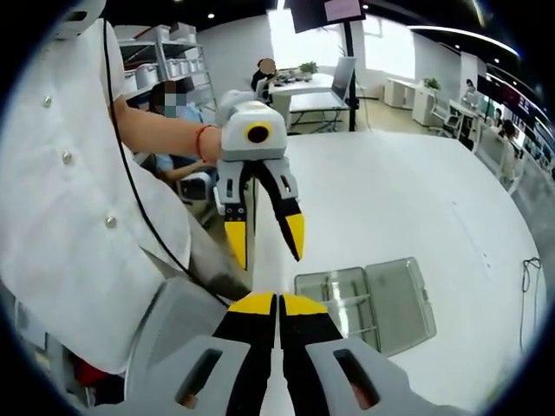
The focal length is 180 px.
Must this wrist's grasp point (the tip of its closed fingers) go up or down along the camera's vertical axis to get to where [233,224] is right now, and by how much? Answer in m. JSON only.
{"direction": "up", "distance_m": 0.050}

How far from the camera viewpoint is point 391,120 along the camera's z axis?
2673mm

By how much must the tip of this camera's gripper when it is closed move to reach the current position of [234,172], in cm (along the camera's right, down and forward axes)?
(-5.4, -10.8, 8.0)

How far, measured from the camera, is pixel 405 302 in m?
0.23

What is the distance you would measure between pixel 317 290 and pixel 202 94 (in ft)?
11.71

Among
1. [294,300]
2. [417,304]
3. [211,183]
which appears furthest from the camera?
[211,183]

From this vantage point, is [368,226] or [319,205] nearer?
[368,226]

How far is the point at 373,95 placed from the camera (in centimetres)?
366.5

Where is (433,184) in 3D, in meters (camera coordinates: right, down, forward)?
(0.504, -0.091, 0.434)

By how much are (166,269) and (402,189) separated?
57.3 centimetres

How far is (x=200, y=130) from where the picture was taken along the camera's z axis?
0.834 feet

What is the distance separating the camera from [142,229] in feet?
0.55

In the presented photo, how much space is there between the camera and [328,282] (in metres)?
0.30

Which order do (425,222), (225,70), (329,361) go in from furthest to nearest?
(225,70) > (425,222) > (329,361)

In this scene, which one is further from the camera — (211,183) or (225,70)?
(225,70)

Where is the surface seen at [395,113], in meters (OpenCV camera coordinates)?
(2.513, -2.115, 2.941)

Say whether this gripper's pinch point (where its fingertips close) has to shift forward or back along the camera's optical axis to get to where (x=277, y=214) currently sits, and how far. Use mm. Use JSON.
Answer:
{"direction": "forward", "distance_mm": 80}

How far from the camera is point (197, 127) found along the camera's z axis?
0.26m

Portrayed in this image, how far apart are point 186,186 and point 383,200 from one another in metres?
1.10

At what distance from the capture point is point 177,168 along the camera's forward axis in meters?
0.98

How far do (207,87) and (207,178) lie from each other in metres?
3.04

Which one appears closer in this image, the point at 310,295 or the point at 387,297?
the point at 387,297

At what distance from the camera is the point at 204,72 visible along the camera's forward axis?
2400 millimetres

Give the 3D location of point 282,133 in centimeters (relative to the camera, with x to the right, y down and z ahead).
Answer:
(0.5, -8.7, 19.1)

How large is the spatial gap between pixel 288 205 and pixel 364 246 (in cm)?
23.2

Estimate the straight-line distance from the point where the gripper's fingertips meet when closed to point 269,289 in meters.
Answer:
0.20

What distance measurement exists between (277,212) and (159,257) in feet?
0.50
